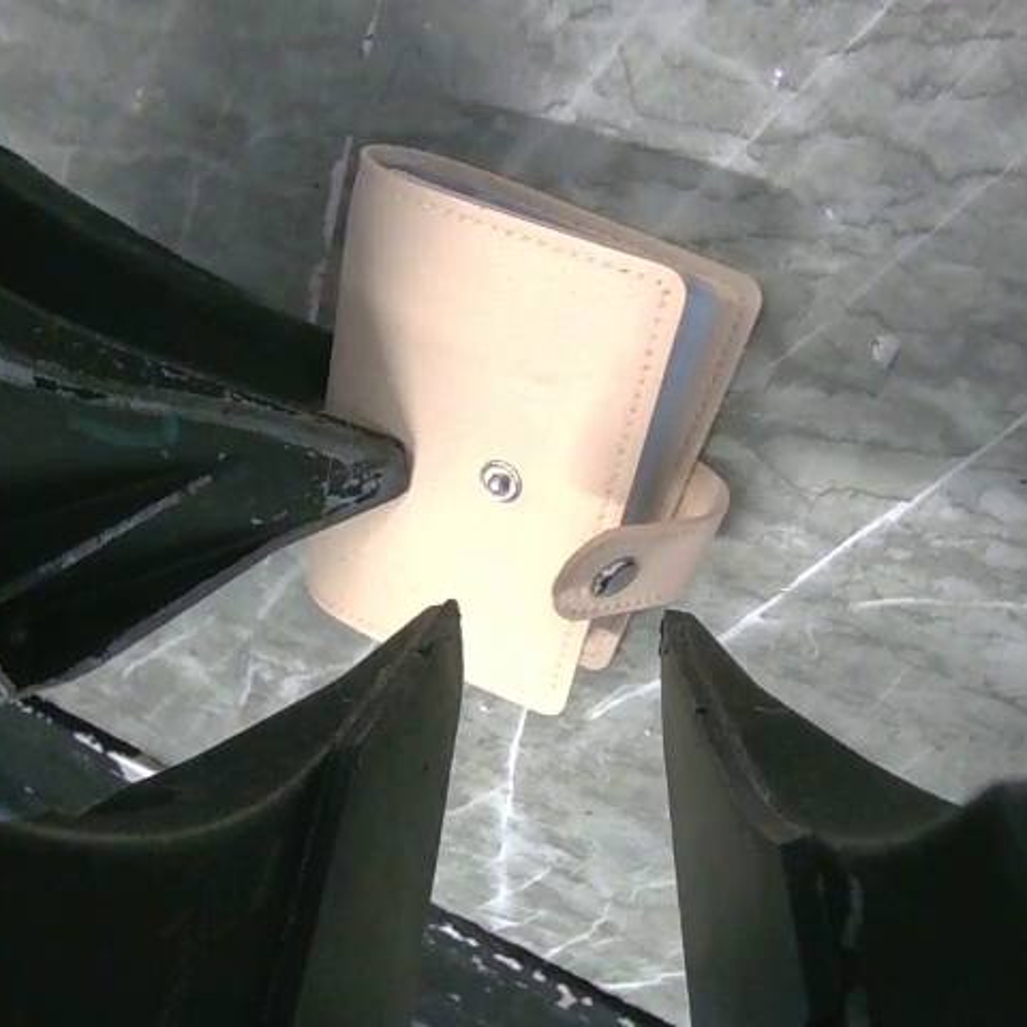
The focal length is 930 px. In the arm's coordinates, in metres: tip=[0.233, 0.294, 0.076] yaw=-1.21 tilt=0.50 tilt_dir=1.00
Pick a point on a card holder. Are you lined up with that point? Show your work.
Card holder: pixel (540, 336)
Going straight down, the gripper lands at: (599, 559)
Error right in the picture ≈ -0.015 m
Error up in the picture ≈ 0.037 m
Picture right, in the arm's axes = (cos(yaw), sin(yaw)) = (cos(-1.21), sin(-1.21)) = (0.353, -0.936)
Picture up, in the arm's axes = (-sin(yaw), cos(yaw)) = (0.936, 0.353)
Move = error right × picture right + error up × picture up = -0.015 × (0.353, -0.936) + 0.037 × (0.936, 0.353) = (0.029, 0.027) m
New position = tip + move = (0.233, 0.294) + (0.029, 0.027) = (0.262, 0.321) m
Distance to move = √(0.029² + 0.027²) = 0.040 m
Lined up (within 0.02 m)? 0.040 ≥ 0.02, so no
